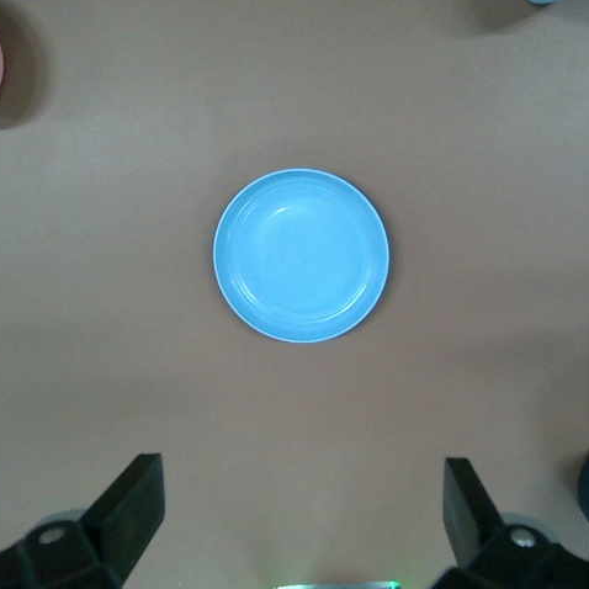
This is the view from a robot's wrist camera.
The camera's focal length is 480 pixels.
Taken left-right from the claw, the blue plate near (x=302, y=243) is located 0.028 m left.
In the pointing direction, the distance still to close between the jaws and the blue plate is 0.402 m.
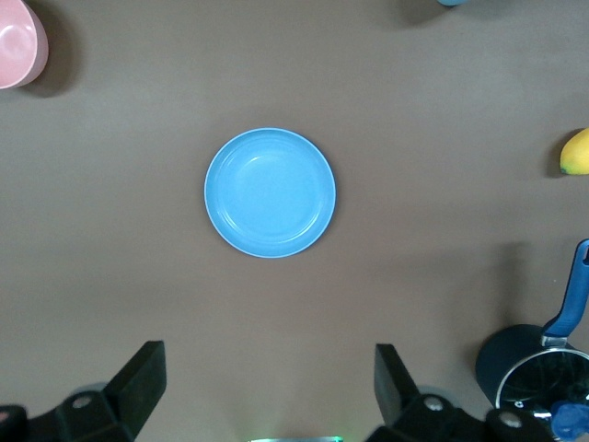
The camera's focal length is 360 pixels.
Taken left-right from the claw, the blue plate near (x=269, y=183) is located 0.028 m left.
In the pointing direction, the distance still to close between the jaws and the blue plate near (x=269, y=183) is 0.402 m.
